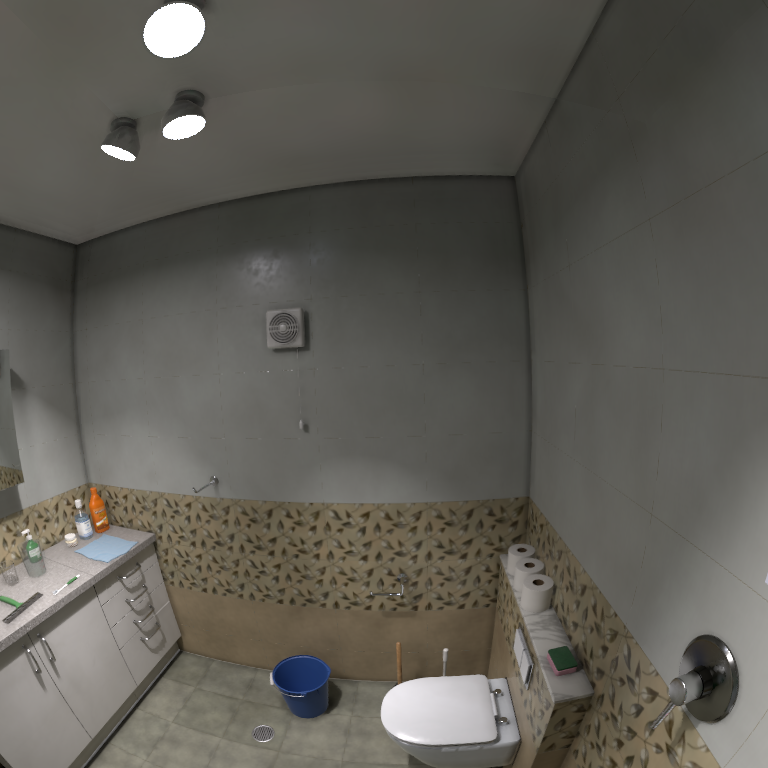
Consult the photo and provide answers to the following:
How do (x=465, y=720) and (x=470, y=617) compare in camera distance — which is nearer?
(x=465, y=720)

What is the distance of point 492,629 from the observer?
5.233ft

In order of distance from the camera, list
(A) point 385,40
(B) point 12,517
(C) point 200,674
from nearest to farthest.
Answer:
(A) point 385,40 → (B) point 12,517 → (C) point 200,674

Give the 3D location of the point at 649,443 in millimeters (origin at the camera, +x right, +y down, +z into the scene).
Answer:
(533, 119, 643)

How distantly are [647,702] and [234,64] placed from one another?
68.03 inches

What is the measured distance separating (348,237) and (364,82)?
0.72 meters

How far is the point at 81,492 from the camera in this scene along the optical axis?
1665mm

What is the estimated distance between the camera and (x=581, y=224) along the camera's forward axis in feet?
2.92

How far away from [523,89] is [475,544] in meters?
1.72

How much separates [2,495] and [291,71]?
205.9cm

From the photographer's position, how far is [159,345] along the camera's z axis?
162.5cm

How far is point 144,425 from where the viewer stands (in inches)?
65.55

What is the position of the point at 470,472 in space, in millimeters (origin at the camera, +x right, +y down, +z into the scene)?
(359, 367, 1546)

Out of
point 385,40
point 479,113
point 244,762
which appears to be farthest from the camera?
point 244,762

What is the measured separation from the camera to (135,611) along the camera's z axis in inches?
56.71

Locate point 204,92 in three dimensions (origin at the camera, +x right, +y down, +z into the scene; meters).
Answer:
(-0.494, -0.802, 0.769)

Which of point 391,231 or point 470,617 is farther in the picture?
point 470,617

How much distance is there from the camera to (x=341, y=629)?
165.9 cm

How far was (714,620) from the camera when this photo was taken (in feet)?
1.19

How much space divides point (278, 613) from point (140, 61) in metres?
2.25

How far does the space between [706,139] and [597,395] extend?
67.5cm

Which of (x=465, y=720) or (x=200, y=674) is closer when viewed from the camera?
(x=465, y=720)

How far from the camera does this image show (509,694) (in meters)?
1.13
